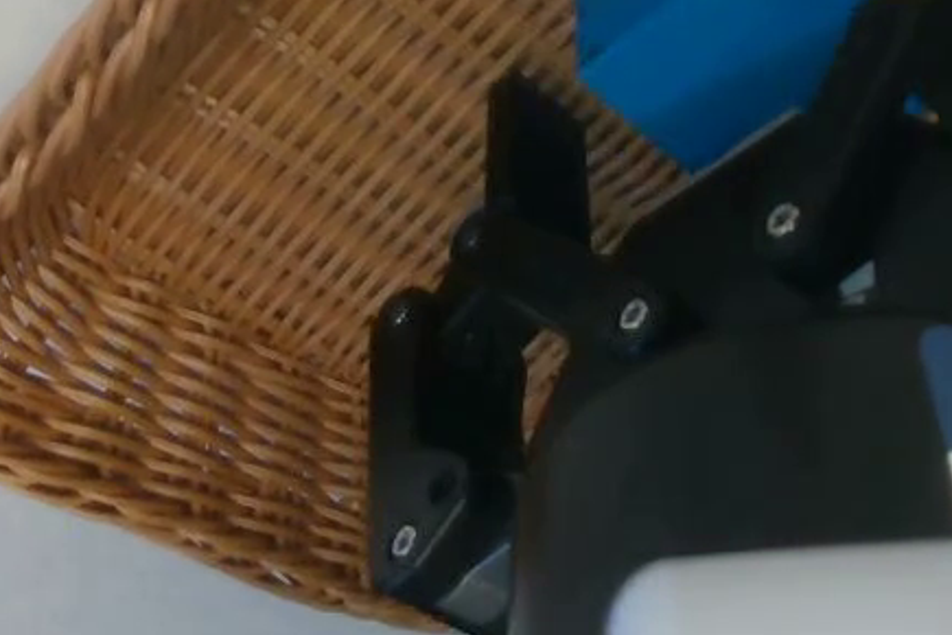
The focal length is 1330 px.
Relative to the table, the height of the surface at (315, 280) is 1.8 centimeters.
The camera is 25.4 centimeters above the table.
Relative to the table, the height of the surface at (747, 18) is 6.8 centimeters.
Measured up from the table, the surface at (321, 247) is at 1.8 centimeters.
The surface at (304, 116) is 1.6 centimeters above the table.
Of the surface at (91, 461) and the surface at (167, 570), the surface at (167, 570) is lower.
